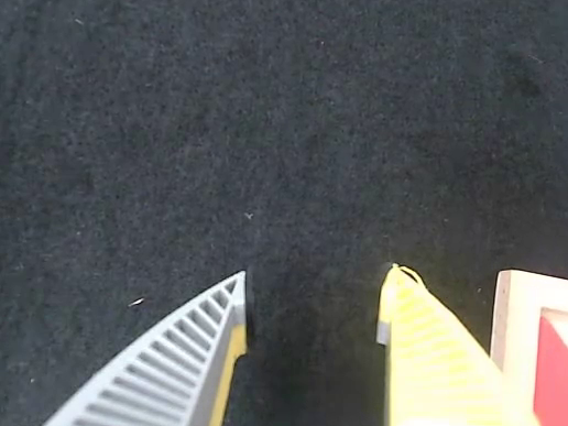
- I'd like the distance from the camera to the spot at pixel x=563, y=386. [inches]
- About 5.9 inches.
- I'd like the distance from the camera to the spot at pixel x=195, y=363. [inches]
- About 3.8 inches.
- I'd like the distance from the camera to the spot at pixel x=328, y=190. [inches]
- About 6.3 inches.
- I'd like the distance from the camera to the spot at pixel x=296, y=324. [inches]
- About 5.9 inches.
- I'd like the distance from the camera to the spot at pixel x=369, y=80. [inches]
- About 6.7 inches.
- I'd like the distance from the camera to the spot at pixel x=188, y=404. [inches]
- About 3.4 inches.
